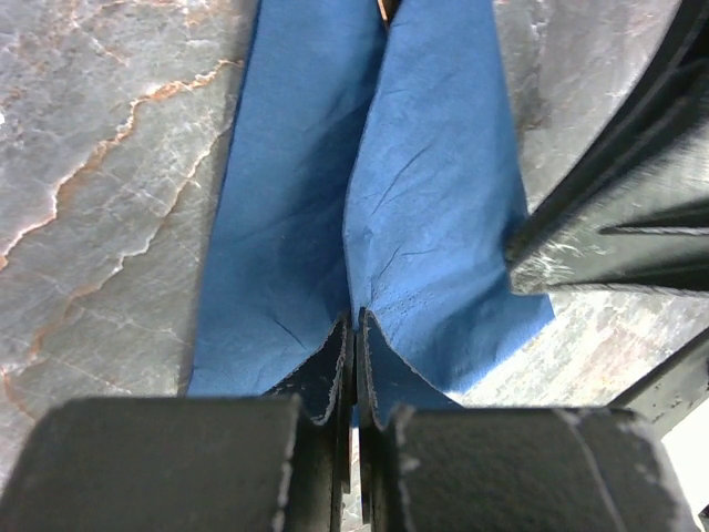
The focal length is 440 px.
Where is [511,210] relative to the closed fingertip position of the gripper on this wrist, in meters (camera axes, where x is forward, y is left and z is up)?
(0.016, -0.059, 0.040)

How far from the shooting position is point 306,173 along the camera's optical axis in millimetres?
128

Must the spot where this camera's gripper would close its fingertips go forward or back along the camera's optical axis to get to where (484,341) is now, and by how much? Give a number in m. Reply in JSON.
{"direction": "forward", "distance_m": 0.026}

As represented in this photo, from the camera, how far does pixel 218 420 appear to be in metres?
0.033

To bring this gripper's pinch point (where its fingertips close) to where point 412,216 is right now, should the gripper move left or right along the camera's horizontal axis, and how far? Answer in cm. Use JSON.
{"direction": "right", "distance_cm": 1.9}

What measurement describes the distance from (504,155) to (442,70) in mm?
41

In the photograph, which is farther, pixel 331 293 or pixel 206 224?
pixel 331 293

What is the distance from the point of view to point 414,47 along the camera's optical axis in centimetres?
12.6

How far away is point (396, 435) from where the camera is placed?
0.033m

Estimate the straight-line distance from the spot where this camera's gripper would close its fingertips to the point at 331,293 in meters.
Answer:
0.014

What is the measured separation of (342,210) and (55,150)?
0.075m

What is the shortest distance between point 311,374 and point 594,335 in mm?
244

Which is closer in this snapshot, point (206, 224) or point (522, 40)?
point (206, 224)

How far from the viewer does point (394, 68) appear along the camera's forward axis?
12.6 cm

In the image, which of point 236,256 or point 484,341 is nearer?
point 236,256

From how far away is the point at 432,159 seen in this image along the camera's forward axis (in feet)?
0.466

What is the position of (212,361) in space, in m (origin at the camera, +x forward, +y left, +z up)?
(0.139, 0.048, -0.030)

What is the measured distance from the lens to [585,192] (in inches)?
5.61

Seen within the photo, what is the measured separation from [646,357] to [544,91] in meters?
0.268

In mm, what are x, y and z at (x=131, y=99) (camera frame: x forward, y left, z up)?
(102, 54, 40)

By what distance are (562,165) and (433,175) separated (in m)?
0.080

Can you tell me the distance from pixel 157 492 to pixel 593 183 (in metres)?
0.150

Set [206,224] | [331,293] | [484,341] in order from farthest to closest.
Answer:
[484,341] → [331,293] → [206,224]

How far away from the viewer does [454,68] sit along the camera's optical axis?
0.134m

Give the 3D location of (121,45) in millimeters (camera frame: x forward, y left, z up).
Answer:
(97, 54, 50)

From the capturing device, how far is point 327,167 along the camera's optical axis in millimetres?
131

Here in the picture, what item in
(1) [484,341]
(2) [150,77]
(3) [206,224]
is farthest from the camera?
(1) [484,341]
